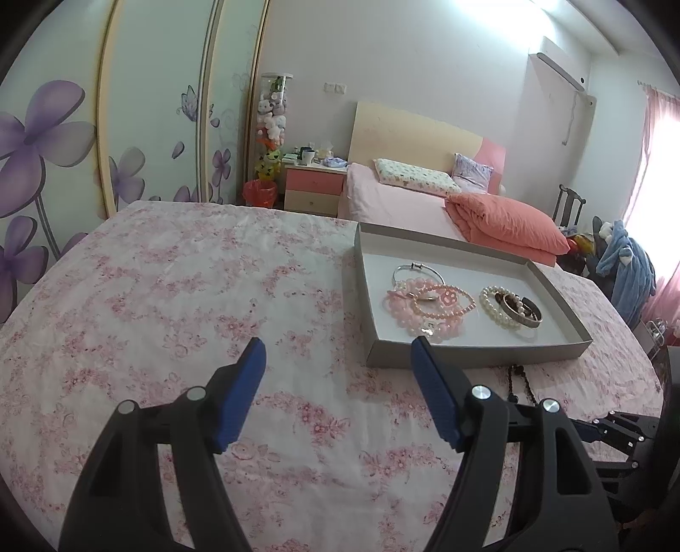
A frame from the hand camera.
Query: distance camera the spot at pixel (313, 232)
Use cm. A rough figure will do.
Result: About 38 centimetres
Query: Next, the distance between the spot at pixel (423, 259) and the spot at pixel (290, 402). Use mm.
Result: About 272 millimetres
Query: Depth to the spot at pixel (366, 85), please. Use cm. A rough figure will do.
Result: About 171 centimetres
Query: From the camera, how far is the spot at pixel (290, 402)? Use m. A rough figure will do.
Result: About 0.17 metres
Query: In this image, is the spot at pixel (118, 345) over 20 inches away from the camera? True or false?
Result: False
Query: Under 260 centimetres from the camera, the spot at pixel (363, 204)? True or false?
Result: True
